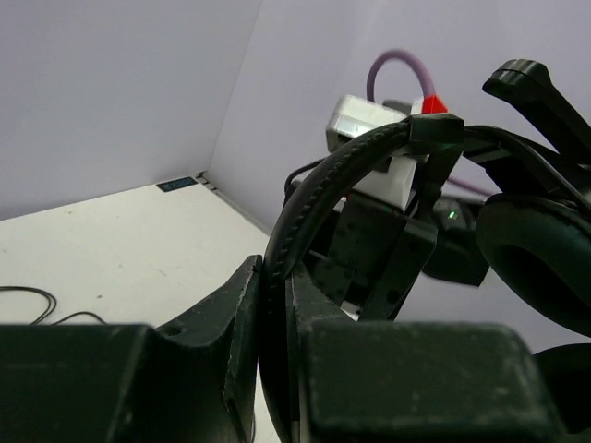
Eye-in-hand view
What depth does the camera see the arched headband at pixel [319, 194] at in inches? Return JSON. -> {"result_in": 4.9}
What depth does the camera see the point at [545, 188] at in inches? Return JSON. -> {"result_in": 5.7}
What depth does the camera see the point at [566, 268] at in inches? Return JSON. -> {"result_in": 5.6}
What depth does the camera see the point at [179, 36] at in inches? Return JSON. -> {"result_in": 26.1}
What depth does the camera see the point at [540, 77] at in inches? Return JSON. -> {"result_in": 5.0}
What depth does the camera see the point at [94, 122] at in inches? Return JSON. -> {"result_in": 24.8}
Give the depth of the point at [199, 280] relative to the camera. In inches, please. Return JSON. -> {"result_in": 26.1}
